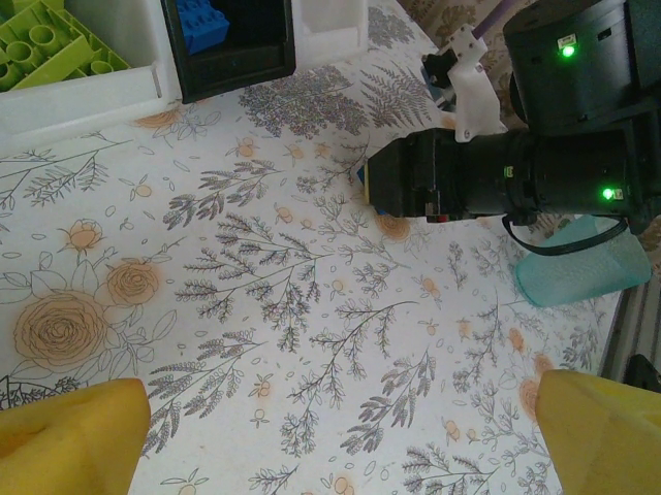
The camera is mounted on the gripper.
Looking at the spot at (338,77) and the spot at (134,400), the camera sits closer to the spot at (134,400).
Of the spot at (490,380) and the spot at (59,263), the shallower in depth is the spot at (59,263).
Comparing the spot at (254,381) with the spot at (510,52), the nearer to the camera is the spot at (510,52).
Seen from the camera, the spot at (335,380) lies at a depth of 10.4 inches.
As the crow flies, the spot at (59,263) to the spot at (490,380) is 12.6 inches.
